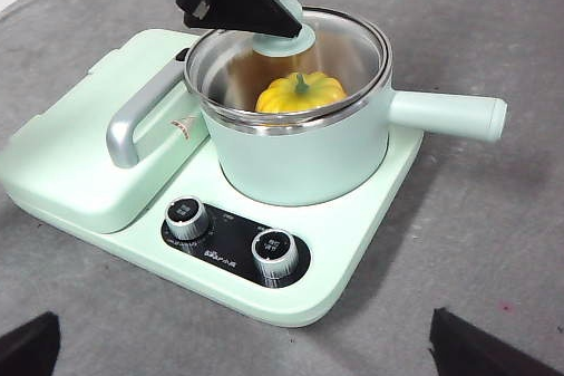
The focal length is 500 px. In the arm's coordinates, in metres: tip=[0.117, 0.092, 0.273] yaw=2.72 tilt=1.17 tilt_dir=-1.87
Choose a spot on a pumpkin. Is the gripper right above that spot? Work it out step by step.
Pumpkin: pixel (302, 92)
Spot straight below the gripper: below the picture
Gap right in the picture ≈ 0.014 m
Gap up in the picture ≈ 0.309 m
Picture right, in the arm's axes = (cos(yaw), sin(yaw)) = (cos(2.72), sin(2.72)) = (-0.912, 0.409)
Picture up, in the arm's axes = (-sin(yaw), cos(yaw)) = (-0.409, -0.912)
Move = gap right × picture right + gap up × picture up = 0.014 × (-0.912, 0.409) + 0.309 × (-0.409, -0.912) = (-0.139, -0.276) m
New position = tip + move = (0.117, 0.092) + (-0.139, -0.276) = (-0.022, -0.184) m
Length of the move = √((-0.139)² + (-0.276)²) = 0.309 m
Lined up (within 0.02 m)? 0.309 ≥ 0.02, so no
